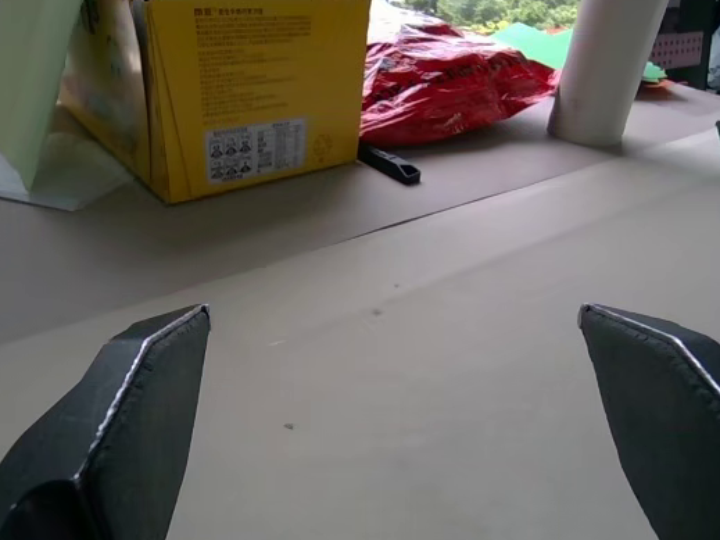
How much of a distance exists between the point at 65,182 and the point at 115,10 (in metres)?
0.109

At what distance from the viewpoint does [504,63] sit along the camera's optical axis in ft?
1.502

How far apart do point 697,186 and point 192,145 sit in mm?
365

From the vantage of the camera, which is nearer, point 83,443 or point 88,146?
point 83,443

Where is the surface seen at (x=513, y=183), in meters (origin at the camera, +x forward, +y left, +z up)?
(0.404, -0.113, 0.063)

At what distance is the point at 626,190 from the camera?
1.321 ft

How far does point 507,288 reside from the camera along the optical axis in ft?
0.940

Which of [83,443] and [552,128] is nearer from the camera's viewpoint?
[83,443]

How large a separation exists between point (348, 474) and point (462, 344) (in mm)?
86

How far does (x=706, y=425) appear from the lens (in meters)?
0.068

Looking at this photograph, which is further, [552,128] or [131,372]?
[552,128]

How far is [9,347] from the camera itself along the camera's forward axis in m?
0.230

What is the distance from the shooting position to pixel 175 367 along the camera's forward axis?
0.273ft

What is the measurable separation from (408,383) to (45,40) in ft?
0.876

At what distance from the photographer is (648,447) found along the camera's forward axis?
80mm

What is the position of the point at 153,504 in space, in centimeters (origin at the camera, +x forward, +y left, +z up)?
(7.3, 2.8, -3.2)

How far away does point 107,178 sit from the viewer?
1.152 feet
